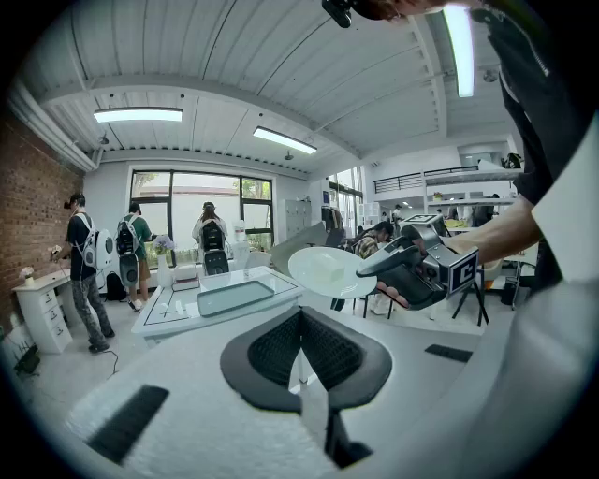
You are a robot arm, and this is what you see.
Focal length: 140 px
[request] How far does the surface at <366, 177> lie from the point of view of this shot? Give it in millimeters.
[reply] I'd say 6687 millimeters.
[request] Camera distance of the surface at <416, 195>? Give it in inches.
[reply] It's roughly 229.7 inches from the lens.
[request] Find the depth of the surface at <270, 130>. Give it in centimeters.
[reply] It's about 174.0 centimeters away.
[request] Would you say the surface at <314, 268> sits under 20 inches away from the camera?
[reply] yes
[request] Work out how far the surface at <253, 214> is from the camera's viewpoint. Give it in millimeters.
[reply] About 3741 millimeters from the camera.
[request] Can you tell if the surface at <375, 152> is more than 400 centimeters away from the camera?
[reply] no
